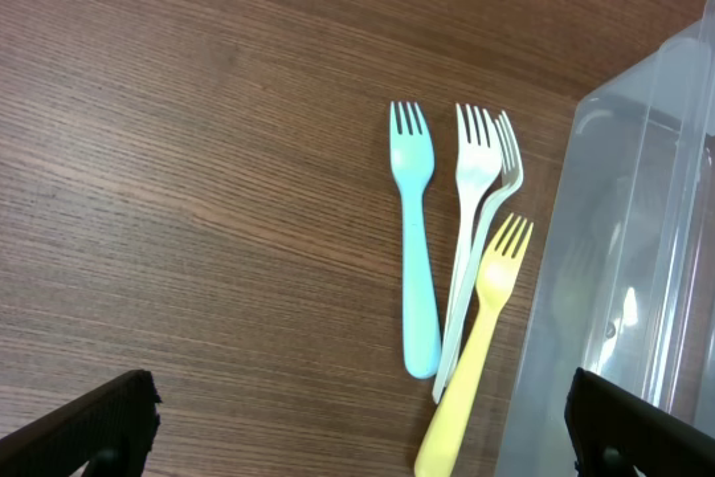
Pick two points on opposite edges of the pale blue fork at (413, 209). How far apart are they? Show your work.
Physical span: about 15.8 cm
Edge pixels: (410, 103), (420, 378)
Apparent span = sqrt((420 - 410)^2 + (378 - 103)^2) = 275 px
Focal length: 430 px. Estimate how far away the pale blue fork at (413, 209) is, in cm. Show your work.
Distance from the camera = focal length * physical span / apparent span = 430 * 15.8 / 275 = 24.7 cm
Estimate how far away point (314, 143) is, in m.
0.242
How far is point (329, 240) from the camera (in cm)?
23.9
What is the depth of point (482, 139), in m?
0.248
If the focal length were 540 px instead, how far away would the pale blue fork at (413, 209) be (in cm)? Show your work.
Distance from the camera = focal length * physical span / apparent span = 540 * 15.8 / 275 = 31.0 cm
